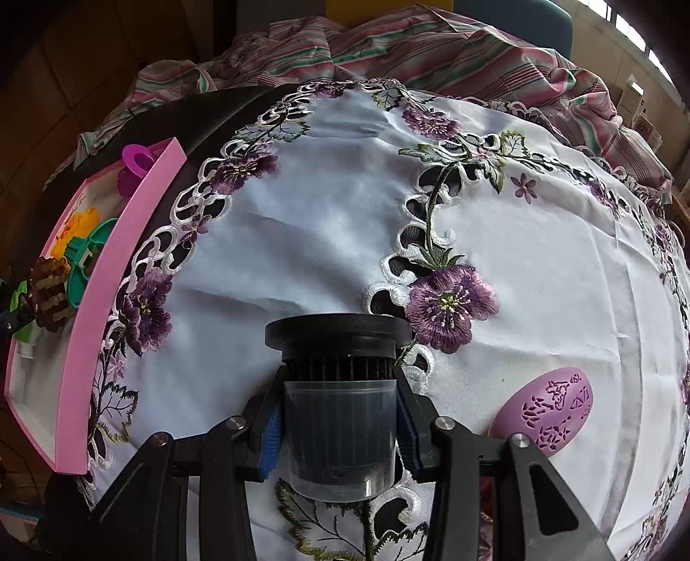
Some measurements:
For this image, determine the depth of point (537, 203). In centimeters, please. Roughly is fine. Number only.
=> 17
Looking at this photo, what's the depth of point (446, 334) in centimeters? Roughly is fine. Number only.
=> 13
Is point (314, 224) less than 10 cm out from the lens? Answer yes or no.
=> no
Report the depth value at the tablecloth @ (302, 216). In centimeters, please. Roughly is fine. Number only.
=> 16
Compared to point (255, 443), how much farther from the lens is point (480, 205) in centimeters? Roughly is fine. Number only.
=> 10
ok so point (263, 374) and point (201, 118), which one is further away from the camera in this shot
=> point (201, 118)
What's the 3D distance point (446, 334) to point (314, 224) in centimeters? Roughly is fine. Number only.
=> 10
